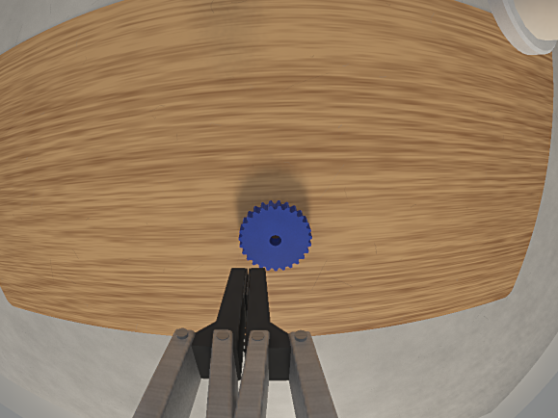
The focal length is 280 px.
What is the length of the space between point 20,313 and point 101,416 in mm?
256

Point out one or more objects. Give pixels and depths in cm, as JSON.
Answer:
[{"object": "gear", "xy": [271, 225], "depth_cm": 18.3}]

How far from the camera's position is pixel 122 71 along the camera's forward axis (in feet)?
0.49

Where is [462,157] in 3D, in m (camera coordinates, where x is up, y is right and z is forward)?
(0.039, 0.143, 0.181)

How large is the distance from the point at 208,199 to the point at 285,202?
0.05m

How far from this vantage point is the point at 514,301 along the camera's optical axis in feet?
0.82

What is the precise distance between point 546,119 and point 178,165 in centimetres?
33.4

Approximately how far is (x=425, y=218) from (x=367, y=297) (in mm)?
83

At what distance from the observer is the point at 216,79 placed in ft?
0.52

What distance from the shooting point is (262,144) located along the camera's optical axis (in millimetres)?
175

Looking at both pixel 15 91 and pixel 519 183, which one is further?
pixel 519 183

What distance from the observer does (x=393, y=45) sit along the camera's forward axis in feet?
0.50

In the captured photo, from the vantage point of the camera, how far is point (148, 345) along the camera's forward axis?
0.792 feet

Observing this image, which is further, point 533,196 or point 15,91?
point 533,196

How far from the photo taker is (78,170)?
17.4 cm

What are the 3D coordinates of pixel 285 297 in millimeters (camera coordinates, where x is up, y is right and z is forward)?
(-72, 6, 219)

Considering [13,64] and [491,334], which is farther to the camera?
[491,334]

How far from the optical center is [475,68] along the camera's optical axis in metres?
0.16
